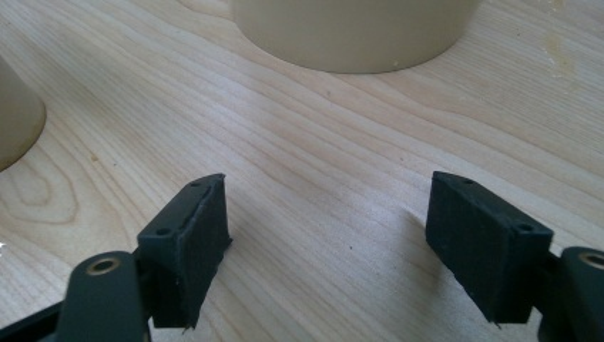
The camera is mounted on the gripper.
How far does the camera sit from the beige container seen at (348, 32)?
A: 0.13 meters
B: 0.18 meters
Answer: A
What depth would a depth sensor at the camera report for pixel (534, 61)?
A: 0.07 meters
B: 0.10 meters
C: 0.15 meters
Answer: C
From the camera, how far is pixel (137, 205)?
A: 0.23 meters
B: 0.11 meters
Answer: B
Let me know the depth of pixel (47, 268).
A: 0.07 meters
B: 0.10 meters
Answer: B
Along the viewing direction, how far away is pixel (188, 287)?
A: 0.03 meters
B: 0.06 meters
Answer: B
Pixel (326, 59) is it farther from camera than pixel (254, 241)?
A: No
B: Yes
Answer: B
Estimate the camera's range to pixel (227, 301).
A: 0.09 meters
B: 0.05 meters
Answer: A
